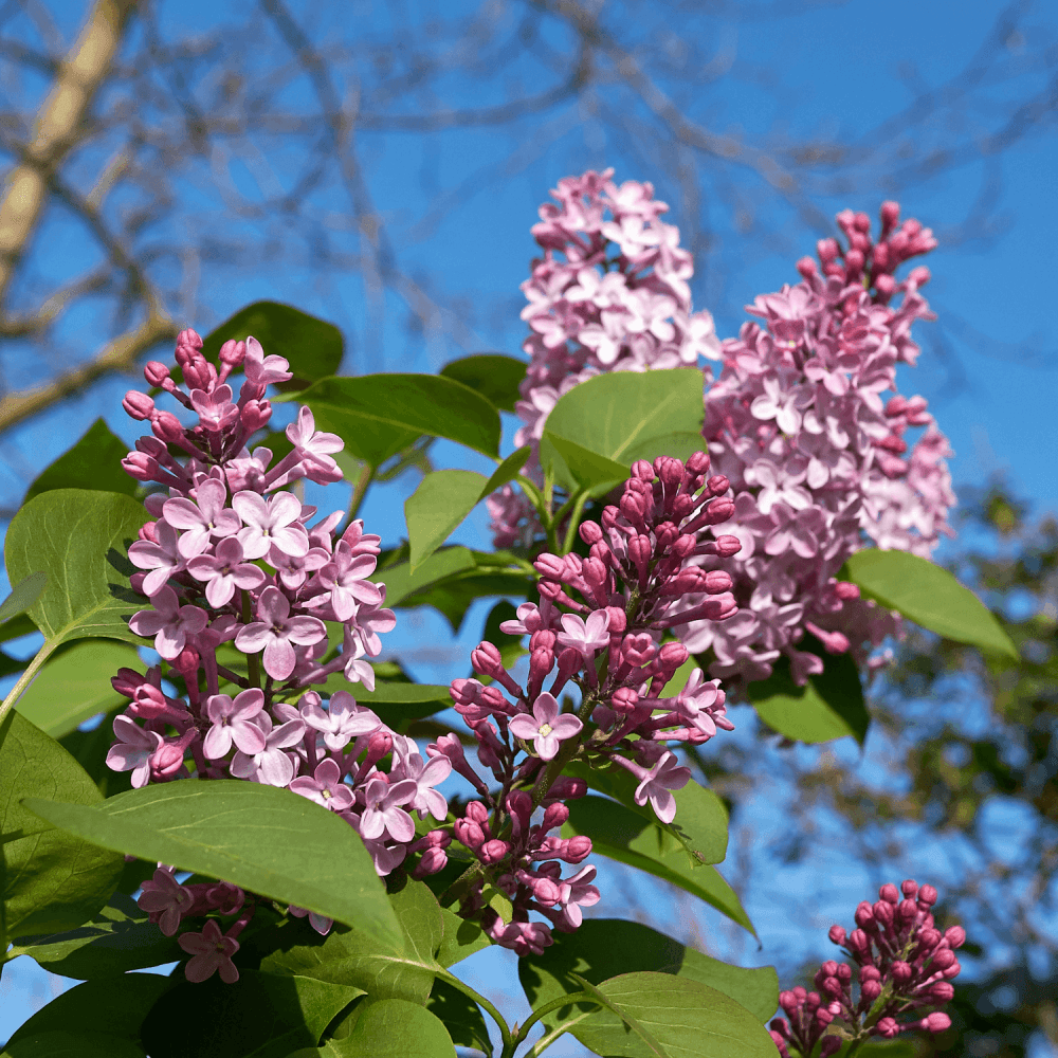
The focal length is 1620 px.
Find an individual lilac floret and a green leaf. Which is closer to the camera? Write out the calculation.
Individual lilac floret: at (546, 727), depth: about 32.2 cm
Green leaf: at (243, 845), depth: about 26.1 cm
Depths: 26.1 < 32.2
Answer: green leaf
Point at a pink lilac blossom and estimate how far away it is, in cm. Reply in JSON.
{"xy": [260, 616], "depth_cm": 31.4}
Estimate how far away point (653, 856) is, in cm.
37.0
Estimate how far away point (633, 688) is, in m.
0.322
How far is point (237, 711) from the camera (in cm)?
31.3
